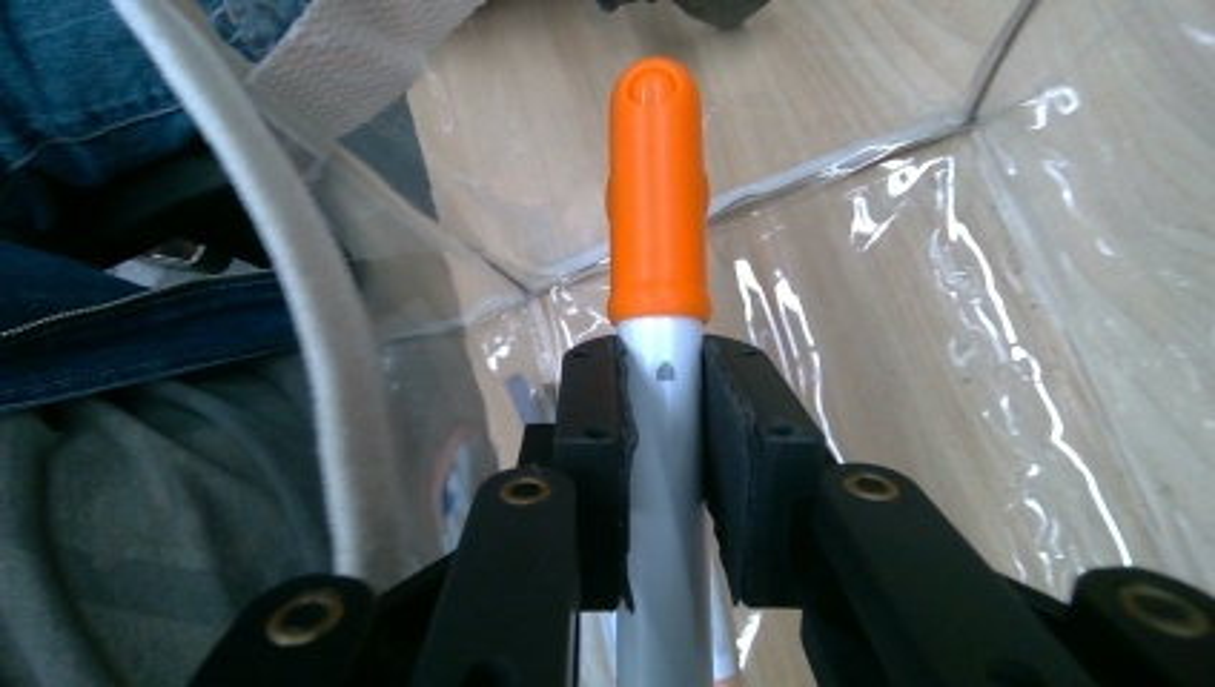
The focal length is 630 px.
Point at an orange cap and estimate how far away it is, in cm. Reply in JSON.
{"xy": [654, 181], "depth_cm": 11.3}
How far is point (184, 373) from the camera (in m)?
0.308
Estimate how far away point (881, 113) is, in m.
0.261
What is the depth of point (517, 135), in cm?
30.4
